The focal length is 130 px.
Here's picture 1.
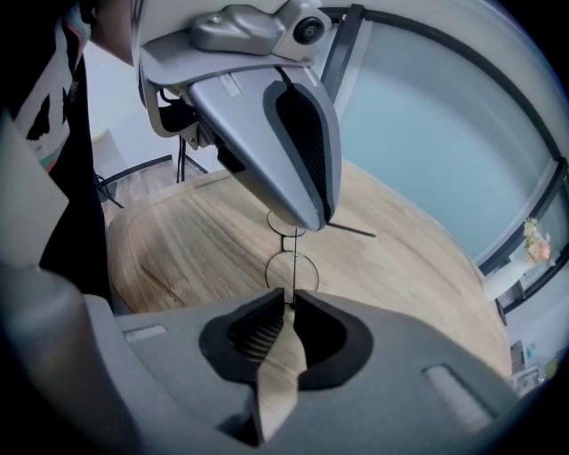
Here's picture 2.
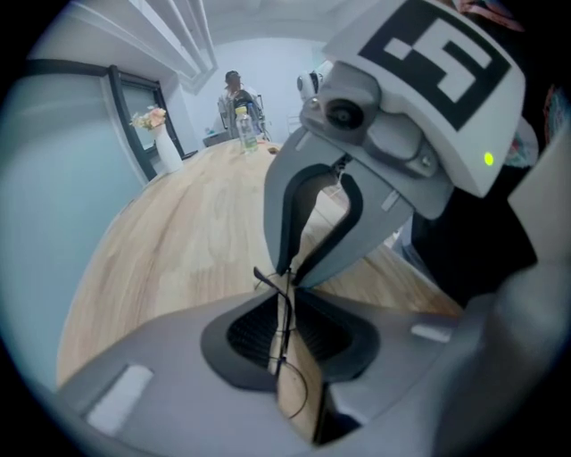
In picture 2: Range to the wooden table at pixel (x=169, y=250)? Approx. 19.4 centimetres.
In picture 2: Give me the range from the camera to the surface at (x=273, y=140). Approx. 263.7 centimetres.
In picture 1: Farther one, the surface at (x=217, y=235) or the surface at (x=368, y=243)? The surface at (x=368, y=243).
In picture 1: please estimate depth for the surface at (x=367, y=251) Approx. 18.7 centimetres.
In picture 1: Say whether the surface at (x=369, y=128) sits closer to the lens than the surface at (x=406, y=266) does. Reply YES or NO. NO.
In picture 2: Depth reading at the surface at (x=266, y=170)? Approx. 35.4 centimetres.
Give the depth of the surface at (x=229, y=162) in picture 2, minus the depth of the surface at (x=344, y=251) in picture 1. 29.1 centimetres.
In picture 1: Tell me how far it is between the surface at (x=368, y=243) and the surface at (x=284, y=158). Approx. 19.3 centimetres.
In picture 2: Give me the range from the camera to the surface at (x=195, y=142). Approx. 150.6 centimetres.
